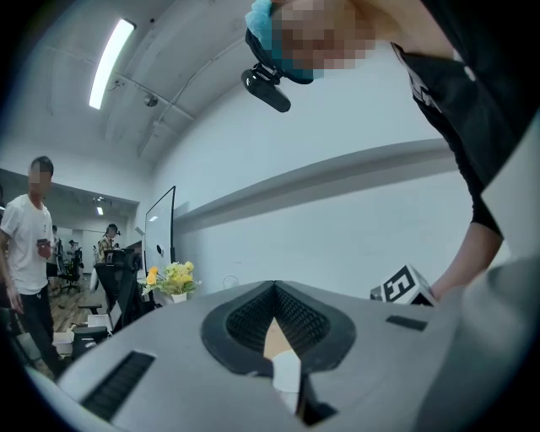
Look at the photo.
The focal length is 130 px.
[INFO] the surface at [327, 124] range from camera: 60 cm.
[INFO] the surface at [197, 197] range from camera: 105 cm.
[INFO] the surface at [221, 283] range from camera: 101 cm.
[INFO] the surface at [223, 160] range from camera: 95 cm.
